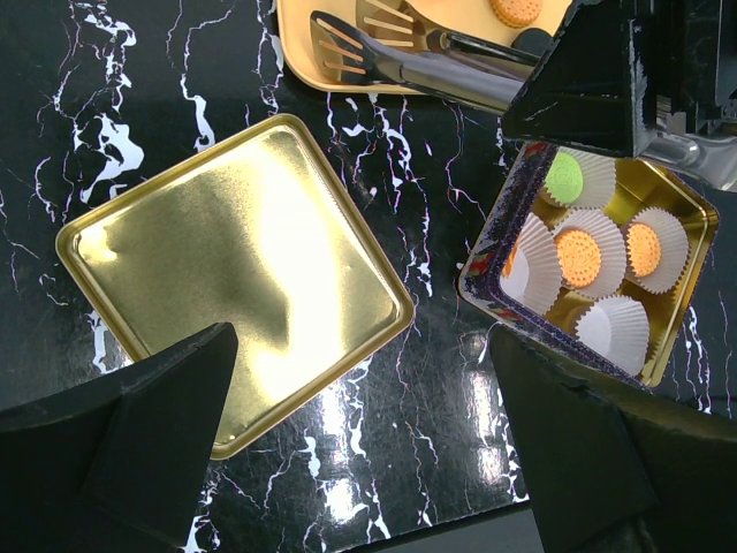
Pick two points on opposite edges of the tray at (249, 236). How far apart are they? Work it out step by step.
True size ≈ 17.9 cm
Edges: (129, 354), (351, 202)
Apparent size = √((351 - 129)² + (354 - 202)²) = 269 px
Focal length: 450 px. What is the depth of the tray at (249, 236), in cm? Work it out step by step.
Distance from the camera = focal length · true size / apparent size = 450 · 17.9 / 269 = 29.9 cm
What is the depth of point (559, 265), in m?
0.343
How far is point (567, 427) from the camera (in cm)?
9.6
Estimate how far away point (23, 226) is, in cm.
27.0
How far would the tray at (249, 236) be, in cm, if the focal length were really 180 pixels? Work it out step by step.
Distance from the camera = focal length · true size / apparent size = 180 · 17.9 / 269 = 12.0 cm
